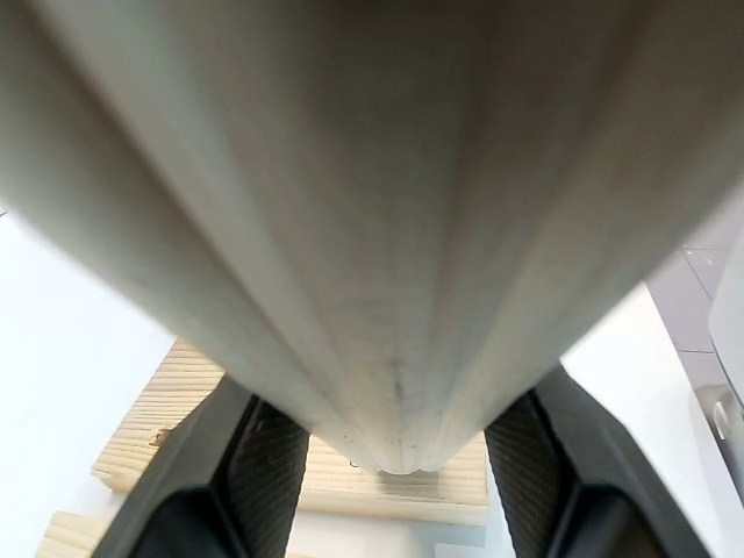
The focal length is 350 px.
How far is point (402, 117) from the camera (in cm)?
3.2
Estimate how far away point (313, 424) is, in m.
0.08
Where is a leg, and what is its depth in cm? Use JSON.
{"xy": [372, 208], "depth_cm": 3.7}
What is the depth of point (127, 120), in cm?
3.4
